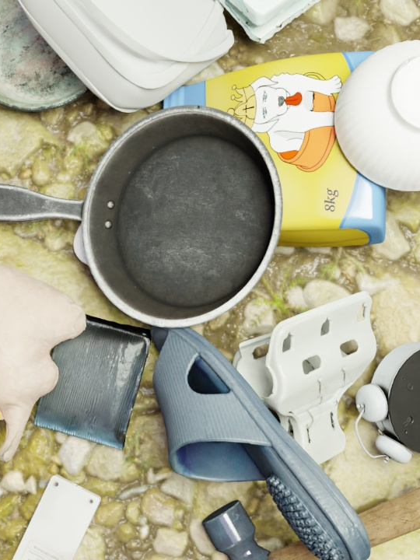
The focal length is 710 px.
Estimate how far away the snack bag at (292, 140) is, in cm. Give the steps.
Opposite edges: (164, 101), (383, 240)
True span ≈ 23.7 cm
Span in pixels = √((383 - 164)² + (240 - 101)²) = 259 px
Distance = focal length · true span / span in pixels = 710 · 23.7 / 259 = 65.0 cm
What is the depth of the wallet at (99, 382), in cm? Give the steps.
Opposite edges: (107, 320), (76, 437)
True span ≈ 11.3 cm
Span in pixels = √((107 - 76)² + (437 - 320)²) = 121 px
Distance = focal length · true span / span in pixels = 710 · 11.3 / 121 = 66.3 cm
